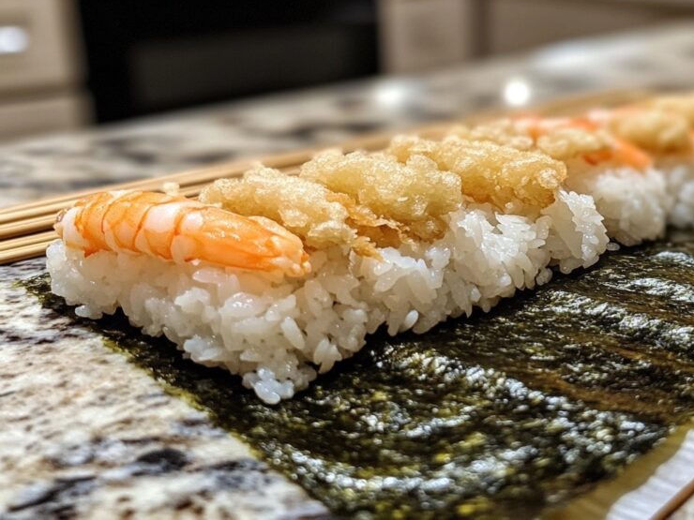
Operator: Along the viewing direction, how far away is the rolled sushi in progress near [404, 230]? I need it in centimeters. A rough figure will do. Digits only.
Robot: 29
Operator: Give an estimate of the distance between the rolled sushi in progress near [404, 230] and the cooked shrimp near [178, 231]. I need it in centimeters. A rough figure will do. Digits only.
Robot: 5
